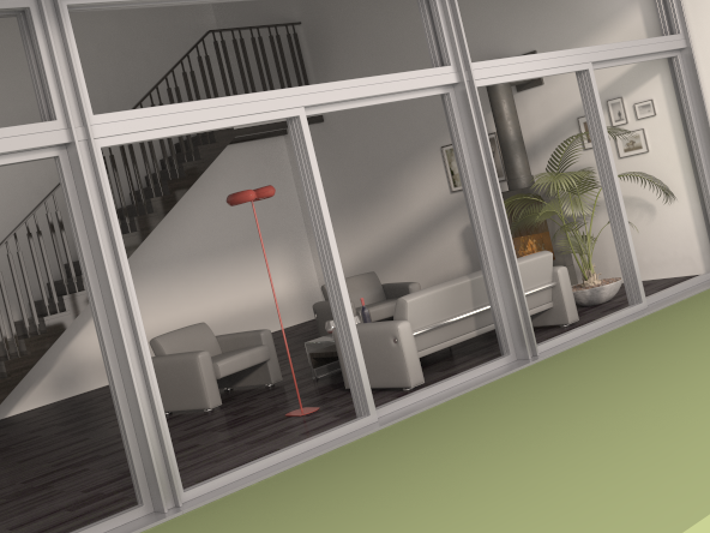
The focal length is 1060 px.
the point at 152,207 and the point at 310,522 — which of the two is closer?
the point at 310,522

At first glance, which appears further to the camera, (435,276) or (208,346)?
(435,276)

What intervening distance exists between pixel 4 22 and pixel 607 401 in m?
10.6

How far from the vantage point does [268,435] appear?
7824 millimetres

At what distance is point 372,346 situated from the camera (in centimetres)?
838

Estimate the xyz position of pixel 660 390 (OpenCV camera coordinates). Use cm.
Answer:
(182, 74, 636)

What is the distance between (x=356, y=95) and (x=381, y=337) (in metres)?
1.95

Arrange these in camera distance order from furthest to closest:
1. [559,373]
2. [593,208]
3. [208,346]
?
[593,208] > [208,346] > [559,373]

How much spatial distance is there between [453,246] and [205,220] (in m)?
3.49

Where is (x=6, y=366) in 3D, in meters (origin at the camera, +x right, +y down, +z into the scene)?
(-3.76, 1.08, 11.54)

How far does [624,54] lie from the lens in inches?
373

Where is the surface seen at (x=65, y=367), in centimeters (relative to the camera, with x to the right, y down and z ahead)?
(-352, 123, 1300)

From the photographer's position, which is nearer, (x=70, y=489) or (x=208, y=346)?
(x=70, y=489)

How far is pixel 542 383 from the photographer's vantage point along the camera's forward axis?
289 inches

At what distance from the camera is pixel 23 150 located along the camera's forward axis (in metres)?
5.95

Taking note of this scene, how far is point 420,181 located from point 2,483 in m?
6.77

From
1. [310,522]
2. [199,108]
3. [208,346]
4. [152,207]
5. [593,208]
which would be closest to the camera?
[310,522]

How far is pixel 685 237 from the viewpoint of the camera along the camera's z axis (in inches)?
422

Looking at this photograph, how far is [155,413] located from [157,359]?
11.8ft

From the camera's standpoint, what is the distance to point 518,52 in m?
11.8

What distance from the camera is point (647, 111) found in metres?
10.7

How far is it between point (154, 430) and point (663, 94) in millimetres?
6614

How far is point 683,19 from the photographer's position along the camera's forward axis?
398 inches
